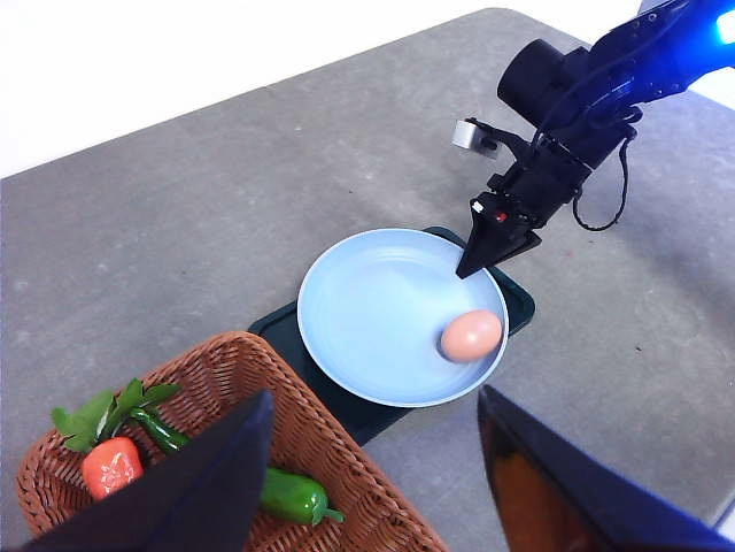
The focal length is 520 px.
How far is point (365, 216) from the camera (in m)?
0.653
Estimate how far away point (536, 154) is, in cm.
46.3
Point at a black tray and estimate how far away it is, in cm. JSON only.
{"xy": [363, 419], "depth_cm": 46.5}
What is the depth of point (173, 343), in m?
0.517
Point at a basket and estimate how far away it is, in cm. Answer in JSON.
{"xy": [233, 365], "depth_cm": 45.1}
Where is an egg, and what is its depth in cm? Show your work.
Location: (473, 334)
Endpoints: (443, 350), (500, 321)
Size in pixels = sqrt((500 - 443)^2 + (350 - 321)^2) = 64 px
True size: about 6.3 cm
Distance from the camera = focal length * true size / size in pixels = 520 * 6.3 / 64 = 51.2 cm
